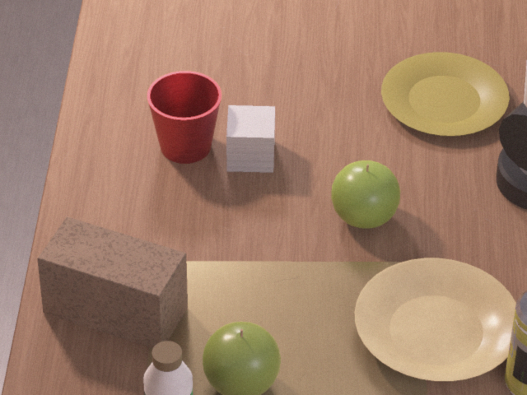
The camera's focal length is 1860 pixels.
Q: Let me know whether the block located at column 250, row 138 is farther from the camera than 3.1 m.
A: No.
Q: the depth at the surface at column 382, row 84 (metres)?
A: 2.35 m.
Q: What's the depth to the box located at column 113, row 282 (metres)?
A: 1.99 m.
Q: please estimate depth for the plate located at column 436, row 319
In metres, please.
A: 2.07 m.
Q: Which of the surface at column 34, row 51 and the surface at column 506, row 146 is at the front, depth-wise?
A: The surface at column 506, row 146.
